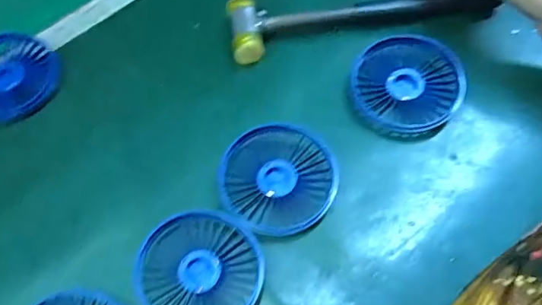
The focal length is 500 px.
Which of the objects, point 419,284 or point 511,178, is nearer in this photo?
point 419,284

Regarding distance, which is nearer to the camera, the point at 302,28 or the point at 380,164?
the point at 380,164

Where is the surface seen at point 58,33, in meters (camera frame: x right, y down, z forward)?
(-0.194, -0.107, 0.457)

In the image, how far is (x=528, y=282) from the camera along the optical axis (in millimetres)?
267

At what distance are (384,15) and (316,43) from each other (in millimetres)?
63

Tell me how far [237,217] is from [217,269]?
0.041 metres

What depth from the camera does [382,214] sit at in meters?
0.381

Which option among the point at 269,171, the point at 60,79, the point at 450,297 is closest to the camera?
the point at 450,297

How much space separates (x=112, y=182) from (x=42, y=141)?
0.222 feet

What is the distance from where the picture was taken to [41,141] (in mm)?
404

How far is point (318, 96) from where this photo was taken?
0.445 meters

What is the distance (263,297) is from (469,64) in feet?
0.891

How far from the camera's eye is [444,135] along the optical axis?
41.1cm

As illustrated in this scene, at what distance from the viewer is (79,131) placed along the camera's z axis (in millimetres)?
411

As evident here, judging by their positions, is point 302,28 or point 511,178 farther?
point 302,28

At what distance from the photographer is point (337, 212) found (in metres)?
0.379

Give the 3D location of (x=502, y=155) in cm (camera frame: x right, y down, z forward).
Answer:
(18.1, 0.3, 40.1)

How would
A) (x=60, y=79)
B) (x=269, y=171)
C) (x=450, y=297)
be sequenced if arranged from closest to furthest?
1. (x=450, y=297)
2. (x=269, y=171)
3. (x=60, y=79)

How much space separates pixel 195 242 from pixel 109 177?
3.83 inches

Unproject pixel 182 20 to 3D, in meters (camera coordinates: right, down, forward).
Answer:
(-0.082, -0.122, 0.472)

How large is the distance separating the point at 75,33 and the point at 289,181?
0.240 meters

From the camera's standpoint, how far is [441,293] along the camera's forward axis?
0.349 m

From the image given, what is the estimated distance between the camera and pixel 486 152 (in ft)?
1.324
